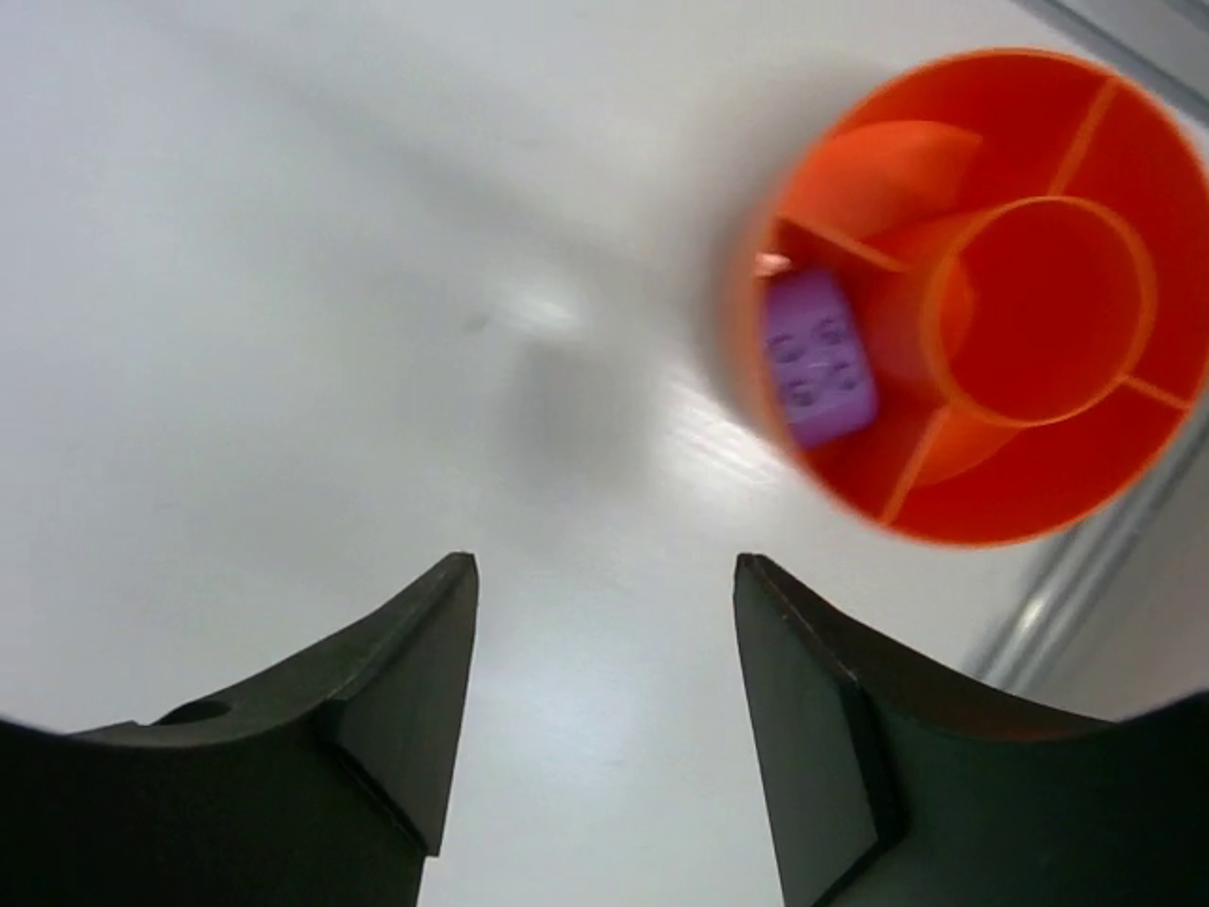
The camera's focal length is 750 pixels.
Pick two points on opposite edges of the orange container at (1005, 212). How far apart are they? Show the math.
True size ≈ 15.6 cm
Edge pixels: (827, 133), (1153, 459)
Apparent size = √((1153 − 827)² + (459 − 133)²) = 461 px
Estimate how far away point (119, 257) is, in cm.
29.8
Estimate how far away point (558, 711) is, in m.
0.344
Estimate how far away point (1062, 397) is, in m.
0.216
